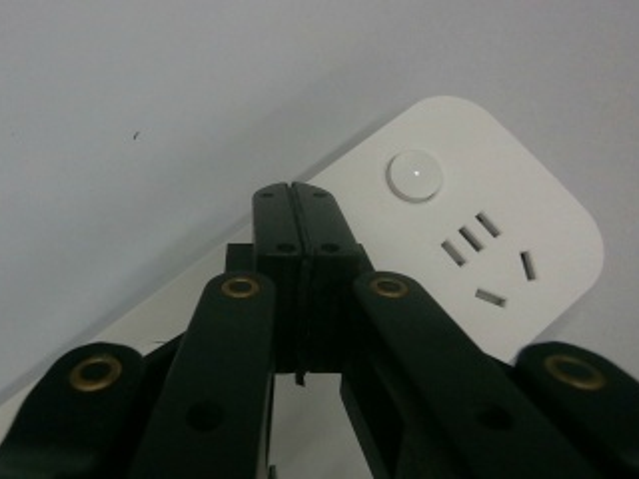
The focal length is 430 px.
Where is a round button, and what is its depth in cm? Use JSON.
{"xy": [416, 174], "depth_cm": 11.7}
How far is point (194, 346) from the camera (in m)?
0.062
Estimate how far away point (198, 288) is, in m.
0.111
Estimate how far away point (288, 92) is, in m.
0.161
